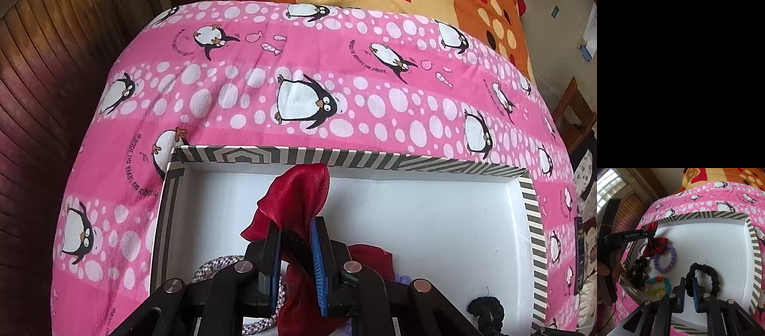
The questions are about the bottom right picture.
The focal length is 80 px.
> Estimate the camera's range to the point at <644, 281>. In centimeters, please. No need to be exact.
18 cm
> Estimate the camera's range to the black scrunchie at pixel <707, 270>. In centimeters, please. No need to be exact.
13 cm
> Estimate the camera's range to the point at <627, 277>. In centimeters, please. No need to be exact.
18 cm
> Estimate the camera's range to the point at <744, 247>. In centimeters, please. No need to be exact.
12 cm
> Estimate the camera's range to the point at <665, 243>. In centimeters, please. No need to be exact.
19 cm
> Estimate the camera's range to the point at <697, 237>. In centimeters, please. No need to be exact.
18 cm
